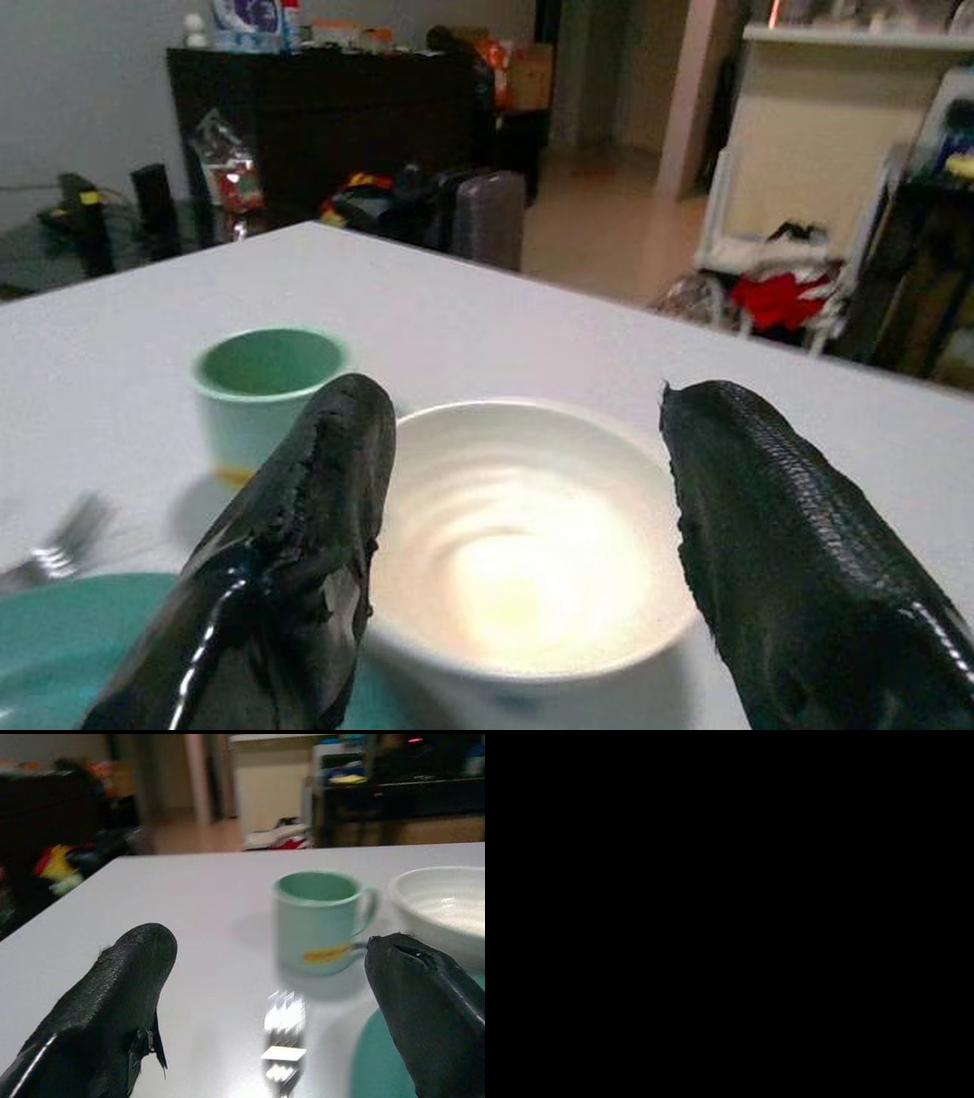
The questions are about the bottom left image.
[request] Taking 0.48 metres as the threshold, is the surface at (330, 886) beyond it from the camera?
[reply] nope
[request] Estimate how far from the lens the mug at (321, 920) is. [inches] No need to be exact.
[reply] 10 inches from the camera.
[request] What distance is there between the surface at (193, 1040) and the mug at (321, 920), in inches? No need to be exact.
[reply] I get 6 inches.
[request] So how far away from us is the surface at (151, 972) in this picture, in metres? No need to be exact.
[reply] The camera is 0.08 metres from the surface at (151, 972).
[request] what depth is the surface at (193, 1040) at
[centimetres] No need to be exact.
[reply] 24 centimetres from the camera.
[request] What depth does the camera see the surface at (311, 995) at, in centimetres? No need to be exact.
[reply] Approximately 27 centimetres.
